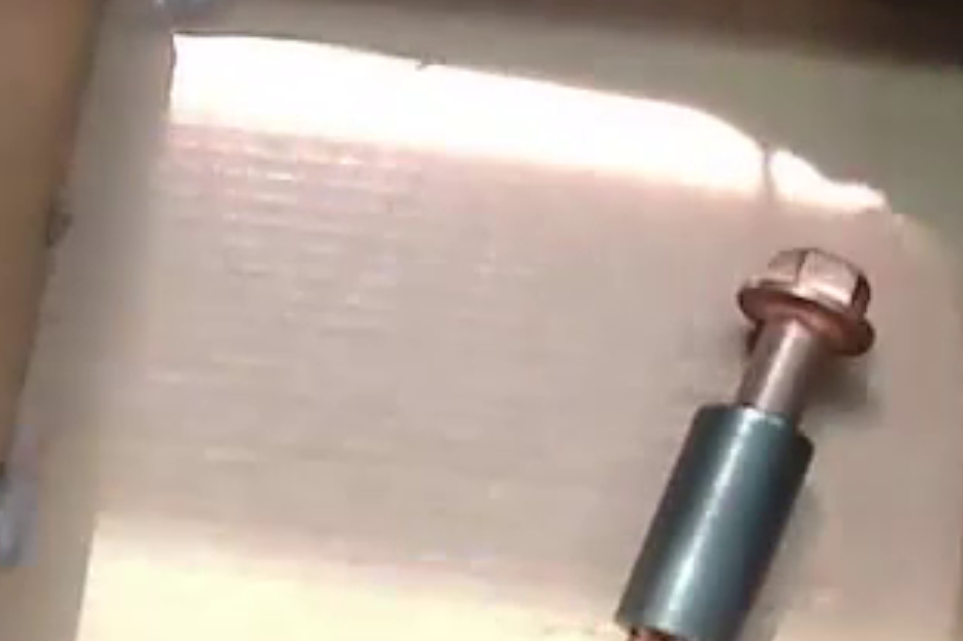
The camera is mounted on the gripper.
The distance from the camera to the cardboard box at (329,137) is 0.216 meters.
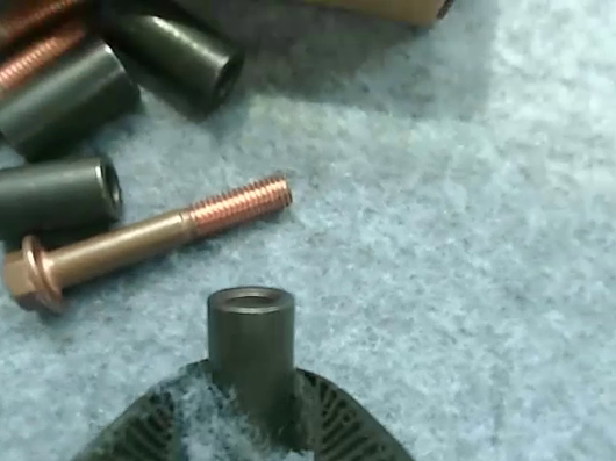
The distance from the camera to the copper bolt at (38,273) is 0.127 meters.
